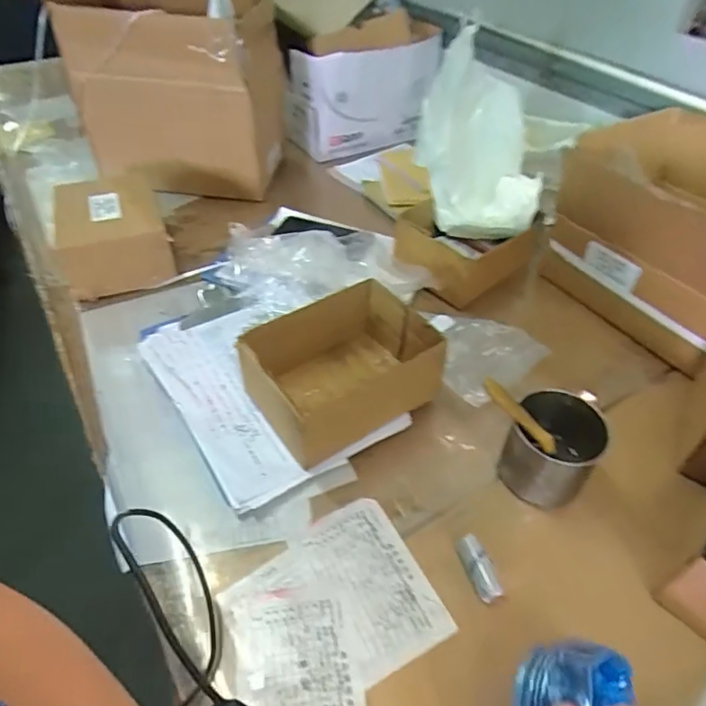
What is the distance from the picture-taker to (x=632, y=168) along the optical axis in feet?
2.543

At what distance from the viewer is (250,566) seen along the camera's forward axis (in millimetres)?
488

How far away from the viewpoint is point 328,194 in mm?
1104

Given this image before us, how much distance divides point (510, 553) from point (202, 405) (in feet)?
1.227

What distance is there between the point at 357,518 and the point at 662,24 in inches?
31.92

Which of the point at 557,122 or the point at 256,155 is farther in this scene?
the point at 256,155

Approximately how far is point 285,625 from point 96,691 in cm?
17.4

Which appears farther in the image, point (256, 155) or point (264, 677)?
point (256, 155)

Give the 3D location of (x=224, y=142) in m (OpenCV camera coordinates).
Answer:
(-0.263, -0.431, 1.065)

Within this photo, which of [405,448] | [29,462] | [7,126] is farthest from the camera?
[29,462]

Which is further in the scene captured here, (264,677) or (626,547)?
(626,547)

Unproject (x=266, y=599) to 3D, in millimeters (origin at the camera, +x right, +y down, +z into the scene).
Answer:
(-78, 221, 465)

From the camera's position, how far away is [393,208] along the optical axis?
95.7 cm

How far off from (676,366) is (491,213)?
0.338 m

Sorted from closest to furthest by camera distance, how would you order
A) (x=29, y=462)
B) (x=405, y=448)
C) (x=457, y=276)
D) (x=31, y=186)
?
1. (x=405, y=448)
2. (x=457, y=276)
3. (x=31, y=186)
4. (x=29, y=462)

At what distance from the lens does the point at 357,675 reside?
1.396 feet

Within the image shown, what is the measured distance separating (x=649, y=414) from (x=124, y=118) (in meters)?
0.990

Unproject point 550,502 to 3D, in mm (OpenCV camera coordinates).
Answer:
(203, 153, 533)

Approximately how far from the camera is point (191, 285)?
0.808m

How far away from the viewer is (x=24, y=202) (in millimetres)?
1033

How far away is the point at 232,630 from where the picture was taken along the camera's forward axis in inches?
17.69

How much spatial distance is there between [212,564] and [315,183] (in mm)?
849

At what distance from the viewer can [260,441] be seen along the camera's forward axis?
581 millimetres
